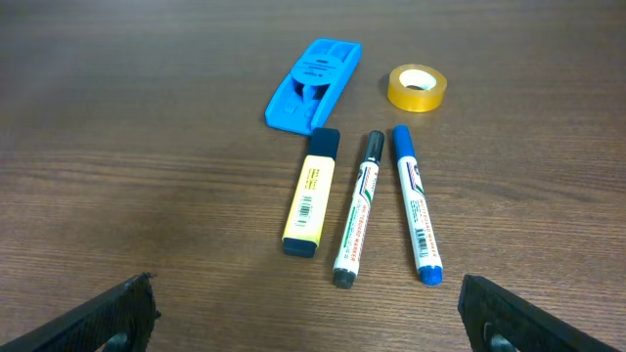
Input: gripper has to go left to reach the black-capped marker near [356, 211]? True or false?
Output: false
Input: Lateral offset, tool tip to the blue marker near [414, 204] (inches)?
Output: right 2.9 inches
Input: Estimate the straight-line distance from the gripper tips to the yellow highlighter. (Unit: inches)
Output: 5.6 inches
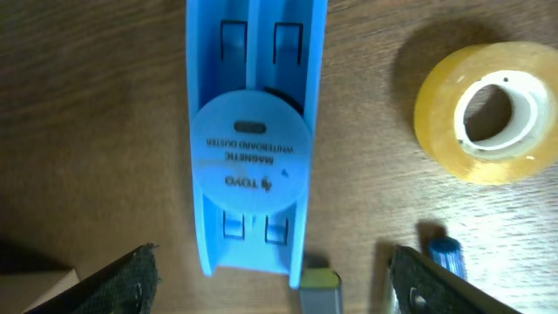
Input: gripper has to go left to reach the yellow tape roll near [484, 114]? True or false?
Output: false
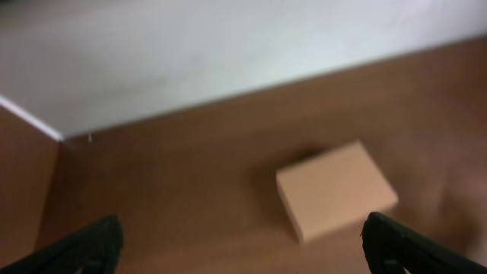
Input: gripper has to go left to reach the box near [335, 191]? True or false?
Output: false
